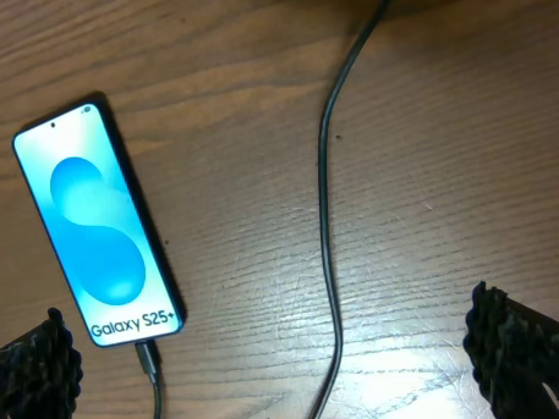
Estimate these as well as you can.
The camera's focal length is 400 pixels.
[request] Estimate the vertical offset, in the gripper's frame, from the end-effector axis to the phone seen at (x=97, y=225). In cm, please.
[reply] Go 5cm down.
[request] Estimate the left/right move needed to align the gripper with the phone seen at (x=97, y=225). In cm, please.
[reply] Should be 10cm to the left.
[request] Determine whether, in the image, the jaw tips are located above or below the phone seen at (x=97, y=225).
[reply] In the image, the jaw tips are below the phone seen at (x=97, y=225).
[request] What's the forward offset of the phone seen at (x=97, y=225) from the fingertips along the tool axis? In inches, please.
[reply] Approx. 6in.
